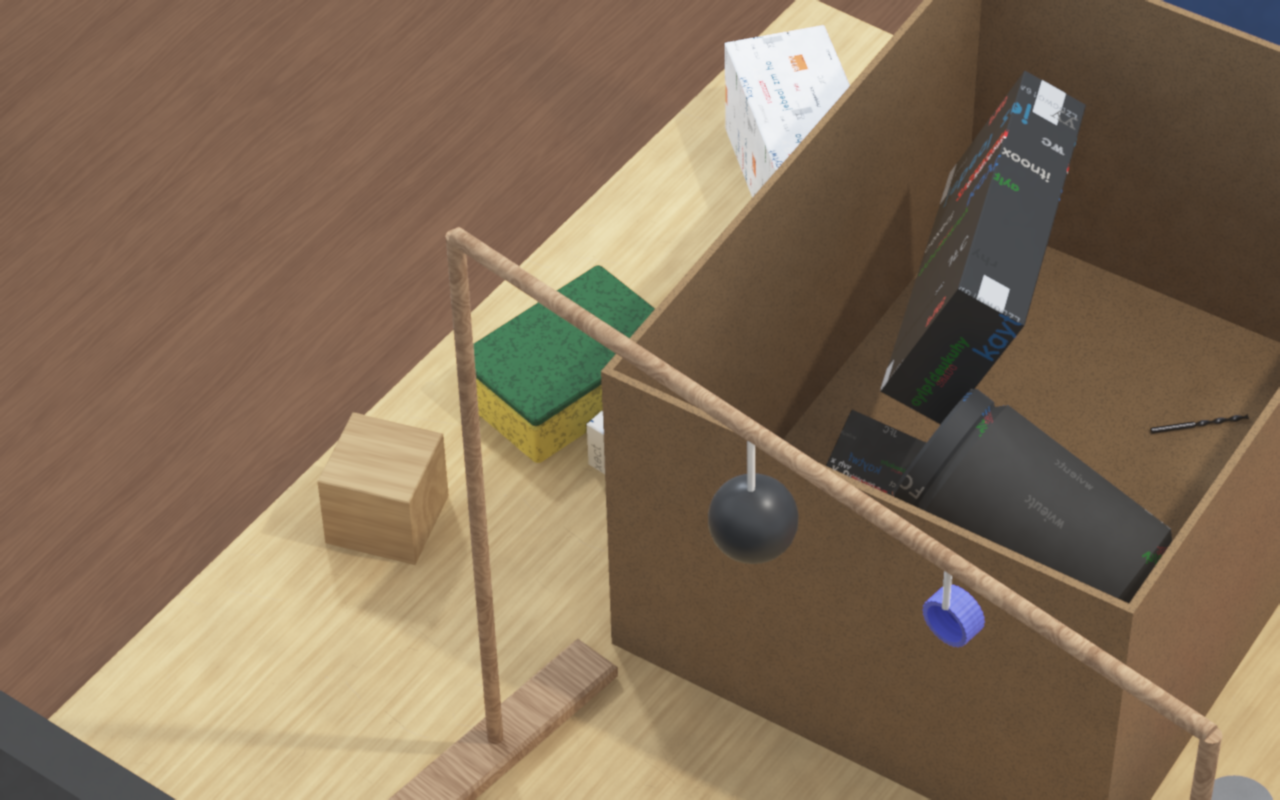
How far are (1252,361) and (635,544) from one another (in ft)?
1.41

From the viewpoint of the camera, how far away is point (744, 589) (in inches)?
72.56

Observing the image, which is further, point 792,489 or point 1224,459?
point 1224,459

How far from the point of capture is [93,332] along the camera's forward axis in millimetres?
3211

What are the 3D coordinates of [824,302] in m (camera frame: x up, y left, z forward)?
(0.056, -0.105, 2.015)

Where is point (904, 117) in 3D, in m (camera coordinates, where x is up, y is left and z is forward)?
(0.160, -0.150, 2.009)

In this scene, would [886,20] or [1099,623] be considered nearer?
[1099,623]

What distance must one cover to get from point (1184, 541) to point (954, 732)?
0.18 metres

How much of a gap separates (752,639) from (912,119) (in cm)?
33.8

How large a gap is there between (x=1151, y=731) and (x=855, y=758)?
16.8cm

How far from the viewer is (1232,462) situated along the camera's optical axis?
173.8 centimetres

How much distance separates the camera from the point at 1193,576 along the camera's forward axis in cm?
175.3

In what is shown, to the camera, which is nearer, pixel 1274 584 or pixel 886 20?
pixel 1274 584

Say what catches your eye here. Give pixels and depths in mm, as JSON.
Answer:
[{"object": "sponge", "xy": [552, 365], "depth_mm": 2039}]

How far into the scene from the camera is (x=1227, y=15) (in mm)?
2399

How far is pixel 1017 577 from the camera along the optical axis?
170.7cm

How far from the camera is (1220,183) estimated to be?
6.664 ft

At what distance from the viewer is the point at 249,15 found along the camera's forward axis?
350.0 cm
